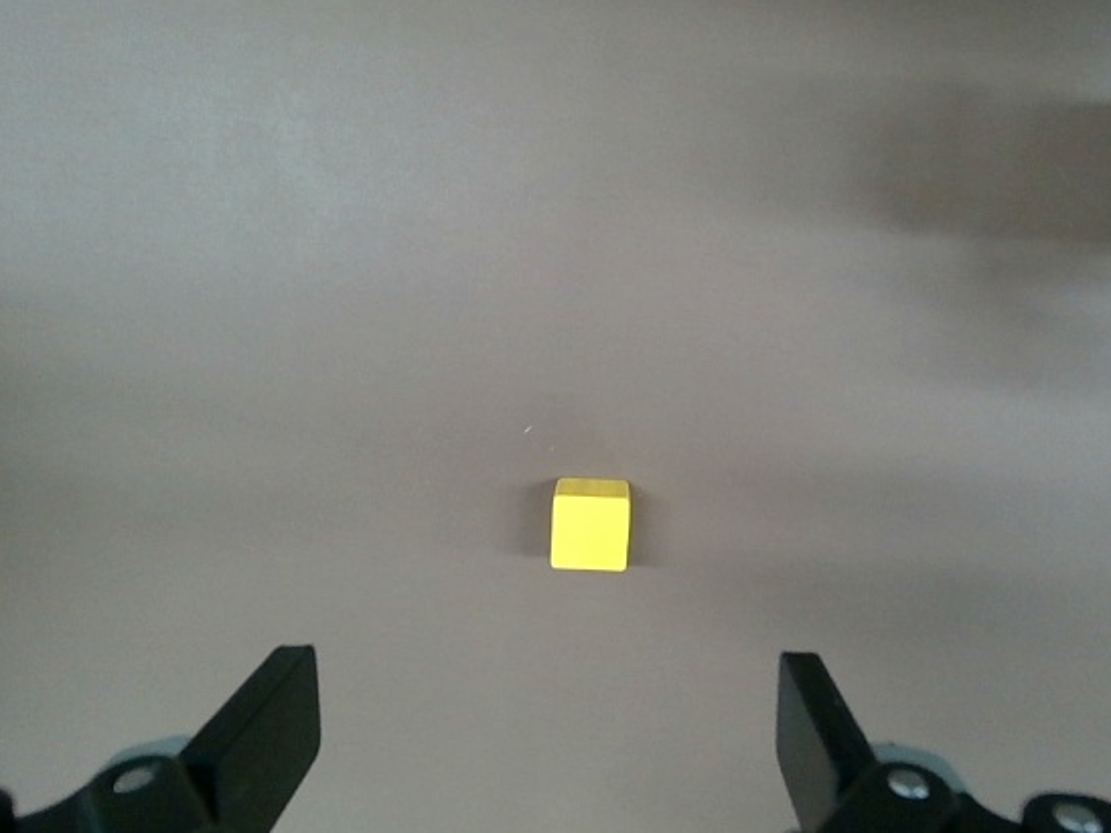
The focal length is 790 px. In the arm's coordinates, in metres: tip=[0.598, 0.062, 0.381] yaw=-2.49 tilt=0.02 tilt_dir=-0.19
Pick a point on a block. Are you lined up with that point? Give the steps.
Block: at (590, 505)
Spot straight below the gripper: (595, 419)
Gap right in the picture: about -0.003 m
Gap up in the picture: about -0.048 m
Picture right, in the arm's axes = (cos(yaw), sin(yaw)) = (cos(-2.49), sin(-2.49)) = (-0.795, -0.606)
Picture up, in the arm's axes = (-sin(yaw), cos(yaw)) = (0.606, -0.795)
Move = gap right * picture right + gap up * picture up = -0.003 * (-0.795, -0.606) + (-0.048) * (0.606, -0.795) = (-0.027, 0.040) m
Goal = tip + move = (0.598, 0.062) + (-0.027, 0.040) = (0.571, 0.102) m
Distance to move = sqrt((-0.027)^2 + 0.040^2) = 0.048 m
Lined up (within 0.02 m)? 0.048 >= 0.02, so no
